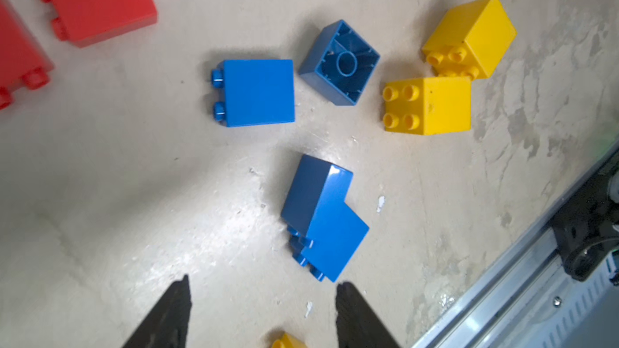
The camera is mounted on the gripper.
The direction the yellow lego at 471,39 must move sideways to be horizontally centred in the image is left.
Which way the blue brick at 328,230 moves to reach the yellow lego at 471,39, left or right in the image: right.
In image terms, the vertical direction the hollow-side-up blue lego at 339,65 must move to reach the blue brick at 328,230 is down.
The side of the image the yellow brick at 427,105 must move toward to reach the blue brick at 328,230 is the left.
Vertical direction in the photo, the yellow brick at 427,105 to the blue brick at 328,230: down.
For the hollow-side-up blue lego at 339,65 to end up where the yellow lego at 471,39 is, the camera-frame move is 8 cm to the right, 2 cm up and 1 cm forward.
